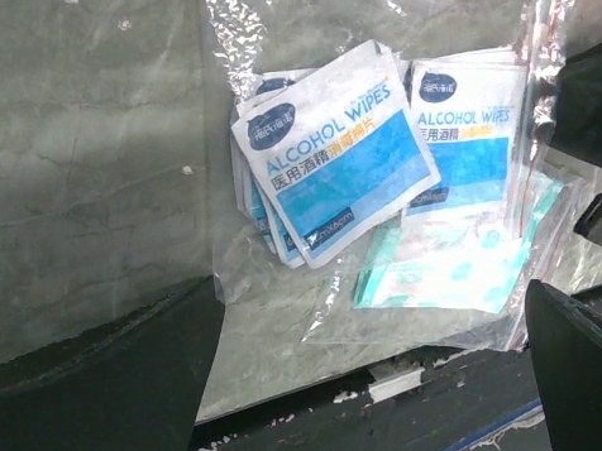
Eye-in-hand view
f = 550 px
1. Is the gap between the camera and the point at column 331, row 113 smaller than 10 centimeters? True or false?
false
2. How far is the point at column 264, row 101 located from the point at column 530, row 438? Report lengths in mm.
I'd say 282 millimeters.
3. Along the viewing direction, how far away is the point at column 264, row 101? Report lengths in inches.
Roughly 5.7 inches from the viewpoint.
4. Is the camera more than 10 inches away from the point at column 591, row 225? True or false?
false
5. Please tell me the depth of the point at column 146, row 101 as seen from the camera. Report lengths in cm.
About 13.0 centimeters from the camera.
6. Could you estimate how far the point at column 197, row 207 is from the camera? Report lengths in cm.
14.7 centimeters, roughly.
